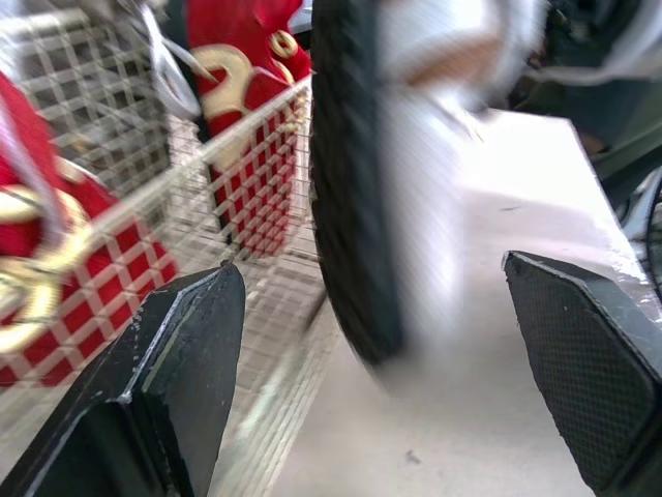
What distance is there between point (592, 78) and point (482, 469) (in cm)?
19.6

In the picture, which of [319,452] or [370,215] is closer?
[370,215]

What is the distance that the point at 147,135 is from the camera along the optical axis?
0.22 meters

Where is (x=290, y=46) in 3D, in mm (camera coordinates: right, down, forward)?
(-25, -116, 236)

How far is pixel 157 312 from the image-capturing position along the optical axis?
0.226ft

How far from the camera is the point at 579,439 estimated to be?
0.07 m

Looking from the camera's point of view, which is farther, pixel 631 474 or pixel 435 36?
pixel 435 36

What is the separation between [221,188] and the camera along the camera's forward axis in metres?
0.24

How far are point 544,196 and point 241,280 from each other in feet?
1.38

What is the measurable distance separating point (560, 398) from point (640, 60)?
17.4 centimetres

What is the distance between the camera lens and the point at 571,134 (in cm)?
59.4

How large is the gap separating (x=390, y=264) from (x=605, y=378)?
47 mm

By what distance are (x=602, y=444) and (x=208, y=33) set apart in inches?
8.84

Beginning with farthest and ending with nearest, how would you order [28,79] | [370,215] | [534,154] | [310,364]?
[534,154] > [310,364] > [28,79] > [370,215]

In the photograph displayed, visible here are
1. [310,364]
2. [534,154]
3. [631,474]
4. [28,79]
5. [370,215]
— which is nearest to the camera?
[631,474]

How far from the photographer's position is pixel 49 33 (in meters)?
0.17

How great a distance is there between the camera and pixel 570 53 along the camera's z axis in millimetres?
175

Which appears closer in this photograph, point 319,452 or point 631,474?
point 631,474

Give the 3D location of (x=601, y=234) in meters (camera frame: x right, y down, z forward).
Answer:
(0.254, -0.010, 0.382)

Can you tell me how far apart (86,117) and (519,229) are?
0.36 metres

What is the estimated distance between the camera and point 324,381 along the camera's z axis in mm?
249

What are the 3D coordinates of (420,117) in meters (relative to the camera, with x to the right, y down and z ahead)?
(0.021, -0.031, 0.098)

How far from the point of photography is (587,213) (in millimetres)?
410
